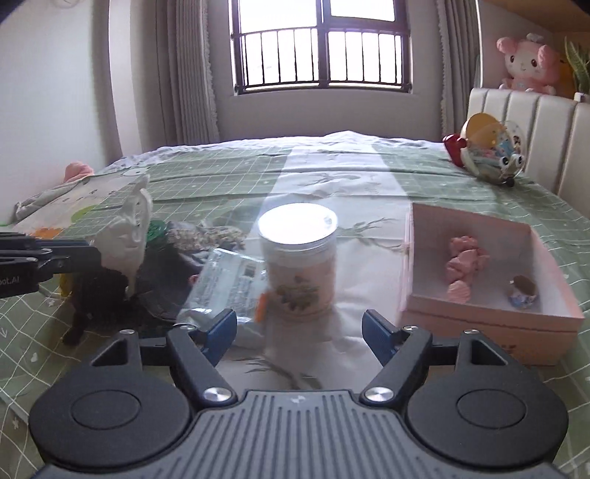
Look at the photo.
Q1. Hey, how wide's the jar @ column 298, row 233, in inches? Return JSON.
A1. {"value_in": 2.6}

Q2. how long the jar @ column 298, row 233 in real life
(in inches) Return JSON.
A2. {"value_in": 4.8}

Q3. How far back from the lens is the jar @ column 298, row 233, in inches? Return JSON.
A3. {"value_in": 9.7}

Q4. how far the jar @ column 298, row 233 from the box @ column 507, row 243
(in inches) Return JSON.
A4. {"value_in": 12.5}

